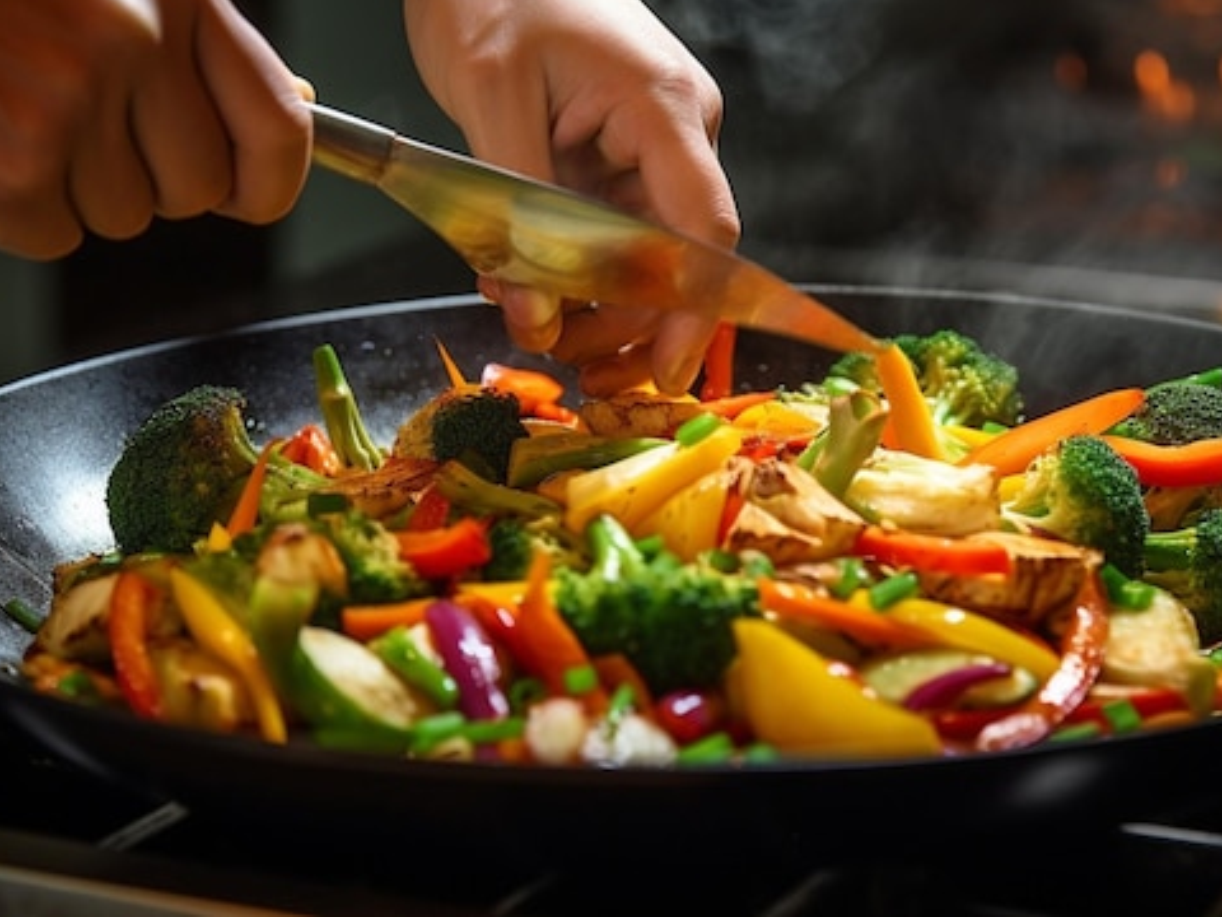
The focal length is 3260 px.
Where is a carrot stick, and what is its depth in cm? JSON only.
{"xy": [1055, 429], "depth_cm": 103.9}
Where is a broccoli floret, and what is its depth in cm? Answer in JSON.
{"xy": [194, 472], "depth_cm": 101.6}
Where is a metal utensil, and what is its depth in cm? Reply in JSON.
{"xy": [571, 238], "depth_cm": 96.7}
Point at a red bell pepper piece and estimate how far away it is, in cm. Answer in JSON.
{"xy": [1065, 676], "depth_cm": 88.7}
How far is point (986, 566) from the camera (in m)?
0.914
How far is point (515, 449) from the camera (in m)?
1.017
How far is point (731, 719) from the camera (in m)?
0.864
